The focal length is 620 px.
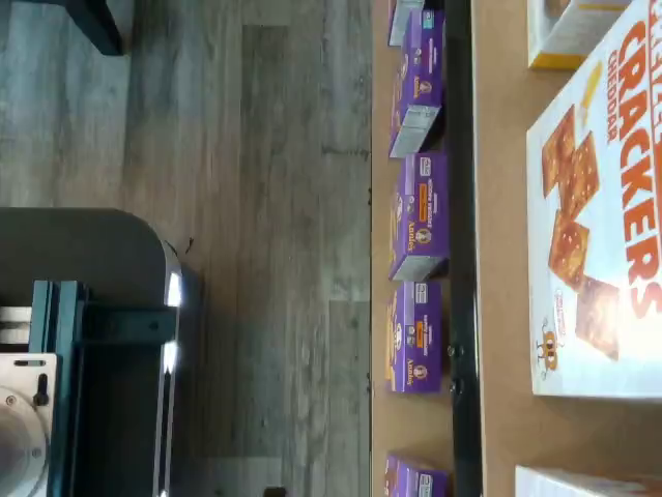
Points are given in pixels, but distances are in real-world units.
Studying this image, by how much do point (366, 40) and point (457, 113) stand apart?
815 millimetres

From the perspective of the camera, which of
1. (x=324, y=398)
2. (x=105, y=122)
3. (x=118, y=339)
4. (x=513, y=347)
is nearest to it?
(x=513, y=347)

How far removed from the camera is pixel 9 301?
0.686m

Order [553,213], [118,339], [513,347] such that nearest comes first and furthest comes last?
[553,213], [513,347], [118,339]

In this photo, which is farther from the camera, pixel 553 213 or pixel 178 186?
pixel 178 186

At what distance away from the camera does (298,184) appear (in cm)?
108.1

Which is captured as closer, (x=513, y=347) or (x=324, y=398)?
(x=513, y=347)

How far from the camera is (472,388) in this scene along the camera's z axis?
34.7 centimetres

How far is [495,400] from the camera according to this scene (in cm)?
31.0

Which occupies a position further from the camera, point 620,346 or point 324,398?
point 324,398

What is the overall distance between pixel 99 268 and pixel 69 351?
0.359 feet

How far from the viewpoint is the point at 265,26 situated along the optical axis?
1148mm

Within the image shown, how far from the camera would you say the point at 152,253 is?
70.9 cm

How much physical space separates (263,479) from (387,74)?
0.693 meters

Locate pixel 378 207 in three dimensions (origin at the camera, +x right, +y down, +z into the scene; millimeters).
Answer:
(78, -67, 1015)

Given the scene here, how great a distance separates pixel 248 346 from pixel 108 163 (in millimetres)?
395

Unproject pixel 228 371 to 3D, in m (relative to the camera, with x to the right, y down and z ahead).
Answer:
(-0.165, 0.197, 1.005)

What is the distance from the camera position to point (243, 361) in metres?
1.009

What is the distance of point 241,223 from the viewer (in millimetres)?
1061

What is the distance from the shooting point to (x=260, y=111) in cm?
110.9

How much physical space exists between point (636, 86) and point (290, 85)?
95.4 cm

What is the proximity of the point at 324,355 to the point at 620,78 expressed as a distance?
83.0cm

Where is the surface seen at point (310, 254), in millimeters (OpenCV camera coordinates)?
(-35, 10, 1053)
